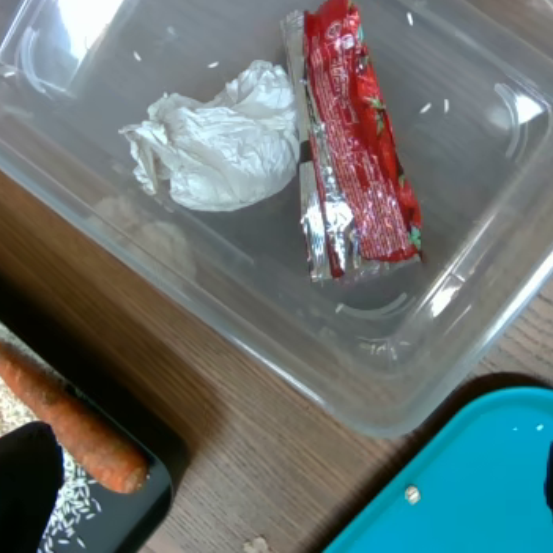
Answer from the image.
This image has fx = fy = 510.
Input: What gripper opening do I need for the white tissue at [218, 145]?
A: 54 mm
B: 29 mm
Output: A
Input: Measure the white tissue at [218, 145] for me, longest side.
A: 86 mm
B: 123 mm
Output: A
Input: Tell me which of the white tissue at [218, 145] and the carrot is more distant from the lens.
A: the white tissue
B: the carrot
Output: B
